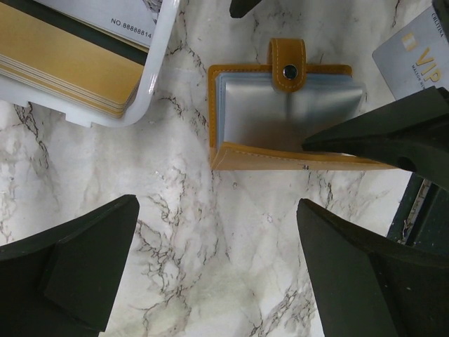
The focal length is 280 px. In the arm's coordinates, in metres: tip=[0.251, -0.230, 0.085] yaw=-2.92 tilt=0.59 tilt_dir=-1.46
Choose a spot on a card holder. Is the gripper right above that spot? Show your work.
Card holder: at (265, 107)
Spot straight below the gripper: (212, 170)
Gap right in the picture ≈ 0.036 m
Gap up in the picture ≈ 0.049 m
Picture right, in the arm's axes = (cos(yaw), sin(yaw)) = (cos(-2.92), sin(-2.92)) = (-0.976, -0.220)
Picture up, in the arm's axes = (-sin(yaw), cos(yaw)) = (0.220, -0.976)
Move = gap right × picture right + gap up × picture up = 0.036 × (-0.976, -0.220) + 0.049 × (0.220, -0.976) = (-0.024, -0.056) m
Goal = tip + move = (0.251, -0.230) + (-0.024, -0.056) = (0.227, -0.286) m
Distance to move = √((-0.024)² + (-0.056)²) = 0.061 m
Lined up (within 0.02 m)? 0.061 ≥ 0.02, so no
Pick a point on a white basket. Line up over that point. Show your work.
White basket: at (17, 93)
Spot straight below the gripper: (212, 170)
Gap right in the picture ≈ -0.104 m
Gap up in the picture ≈ 0.060 m
Picture right, in the arm's axes = (cos(yaw), sin(yaw)) = (cos(-2.92), sin(-2.92)) = (-0.976, -0.220)
Picture up, in the arm's axes = (-sin(yaw), cos(yaw)) = (0.220, -0.976)
Move = gap right × picture right + gap up × picture up = -0.104 × (-0.976, -0.220) + 0.060 × (0.220, -0.976) = (0.115, -0.036) m
Goal = tip + move = (0.251, -0.230) + (0.115, -0.036) = (0.366, -0.266) m
Distance to move = √(0.115² + (-0.036)²) = 0.121 m
Lined up before the move (within 0.02 m)? 0.121 ≥ 0.02, so no
